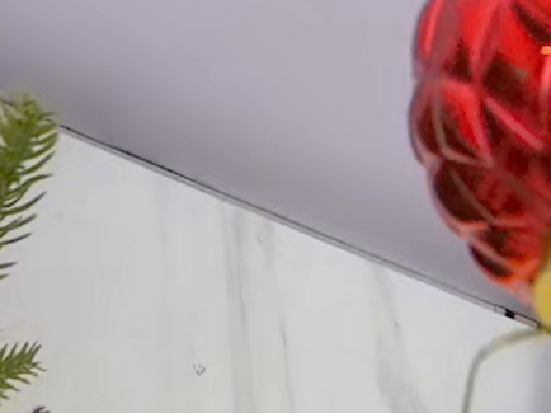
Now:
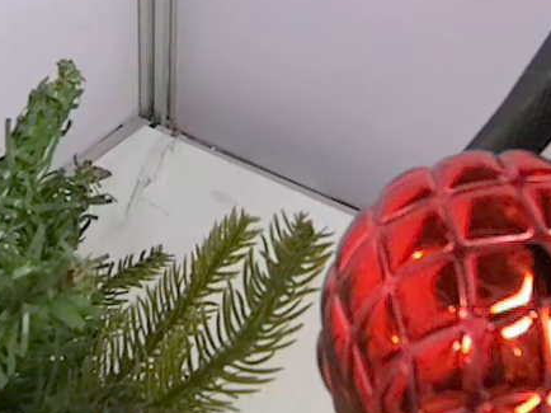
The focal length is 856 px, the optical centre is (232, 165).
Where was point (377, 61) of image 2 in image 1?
[154, 7]
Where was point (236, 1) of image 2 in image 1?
out of view
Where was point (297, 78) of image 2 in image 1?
[74, 22]
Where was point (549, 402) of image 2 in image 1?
moved
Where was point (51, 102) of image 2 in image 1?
out of view
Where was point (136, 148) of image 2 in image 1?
out of view
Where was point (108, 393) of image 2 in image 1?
out of view
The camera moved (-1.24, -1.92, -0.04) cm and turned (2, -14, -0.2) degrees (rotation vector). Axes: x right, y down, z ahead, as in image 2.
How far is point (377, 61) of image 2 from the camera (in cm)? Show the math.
Match in image 1: (154, 7)
Lens distortion: small, but non-square pixels can throw off triangulation
Depth ≈ 81.4 cm
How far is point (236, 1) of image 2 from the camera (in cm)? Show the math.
Match in image 1: out of view, so can't triangulate
Depth ≈ 87.7 cm
